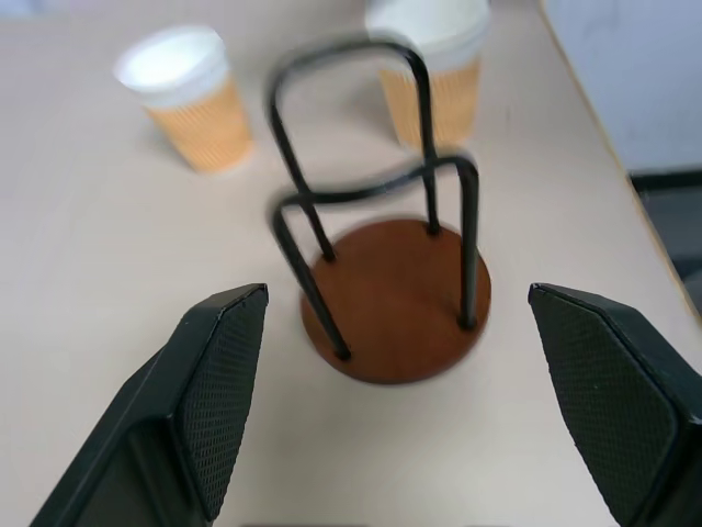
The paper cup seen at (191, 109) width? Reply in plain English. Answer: Close to 6.5 cm.
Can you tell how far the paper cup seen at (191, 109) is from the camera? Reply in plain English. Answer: Close to 29.3 cm.
